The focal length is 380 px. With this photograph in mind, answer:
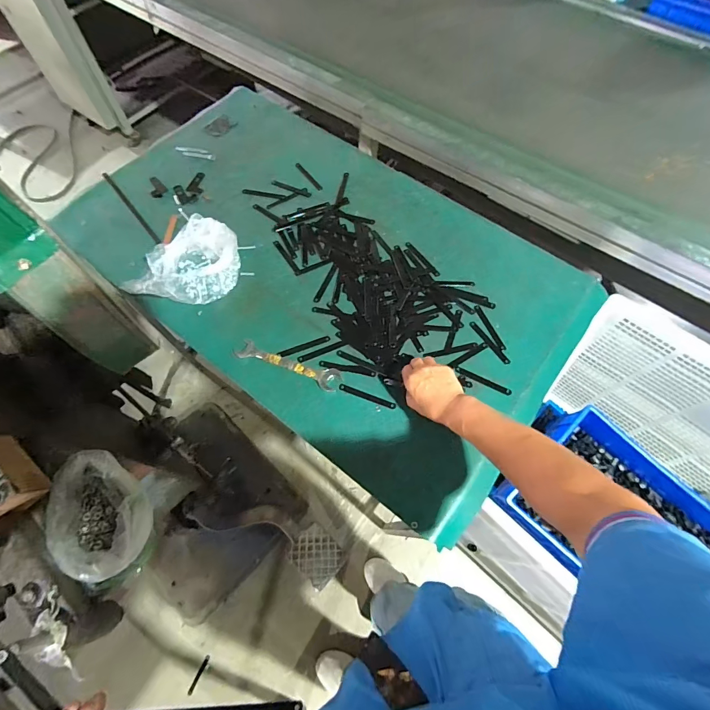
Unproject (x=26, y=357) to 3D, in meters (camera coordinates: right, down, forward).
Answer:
(-0.549, 0.004, 0.644)

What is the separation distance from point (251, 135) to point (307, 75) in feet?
1.171

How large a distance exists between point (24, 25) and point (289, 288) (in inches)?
92.78

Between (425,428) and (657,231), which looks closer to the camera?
(425,428)

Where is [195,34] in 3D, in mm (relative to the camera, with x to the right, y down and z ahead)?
(-509, -1023, 1229)

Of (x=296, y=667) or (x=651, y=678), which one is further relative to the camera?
(x=296, y=667)

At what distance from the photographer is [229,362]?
2.228 feet

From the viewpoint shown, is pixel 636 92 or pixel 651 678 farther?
pixel 636 92

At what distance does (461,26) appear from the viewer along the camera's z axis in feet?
4.397

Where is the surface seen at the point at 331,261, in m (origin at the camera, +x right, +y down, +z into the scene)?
(-0.048, -0.193, 0.793)

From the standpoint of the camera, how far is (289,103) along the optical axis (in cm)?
121.5

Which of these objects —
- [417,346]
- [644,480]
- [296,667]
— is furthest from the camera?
[296,667]

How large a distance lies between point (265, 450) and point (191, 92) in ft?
6.982

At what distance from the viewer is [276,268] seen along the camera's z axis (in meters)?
0.785

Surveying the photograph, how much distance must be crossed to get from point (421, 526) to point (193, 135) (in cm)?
102.6

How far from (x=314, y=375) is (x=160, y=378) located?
3.867 ft

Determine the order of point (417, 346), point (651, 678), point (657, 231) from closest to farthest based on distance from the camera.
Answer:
point (651, 678) → point (417, 346) → point (657, 231)

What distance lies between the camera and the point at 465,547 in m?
1.249

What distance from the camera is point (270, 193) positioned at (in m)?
0.878

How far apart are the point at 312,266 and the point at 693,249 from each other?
78.8 centimetres

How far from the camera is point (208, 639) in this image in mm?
1239

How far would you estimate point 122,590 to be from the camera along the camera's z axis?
1235 mm

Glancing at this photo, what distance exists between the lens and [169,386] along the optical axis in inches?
62.12
